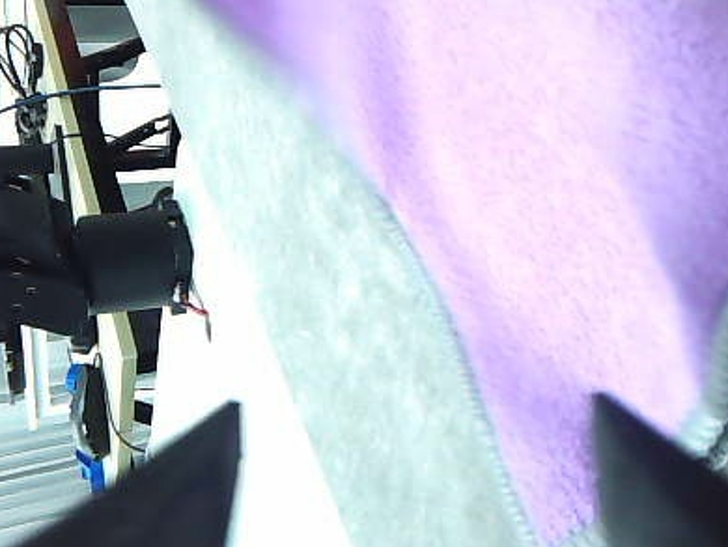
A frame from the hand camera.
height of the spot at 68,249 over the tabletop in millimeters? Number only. 68
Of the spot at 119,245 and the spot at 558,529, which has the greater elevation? spot at 119,245
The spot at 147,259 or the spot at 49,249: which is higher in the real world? spot at 49,249
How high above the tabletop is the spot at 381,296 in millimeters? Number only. 0
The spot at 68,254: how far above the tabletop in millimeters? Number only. 69
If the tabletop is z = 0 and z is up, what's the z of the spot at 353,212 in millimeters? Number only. 0
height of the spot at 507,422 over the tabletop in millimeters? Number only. 16
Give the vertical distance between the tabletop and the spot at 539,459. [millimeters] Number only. 17
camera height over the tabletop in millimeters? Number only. 114
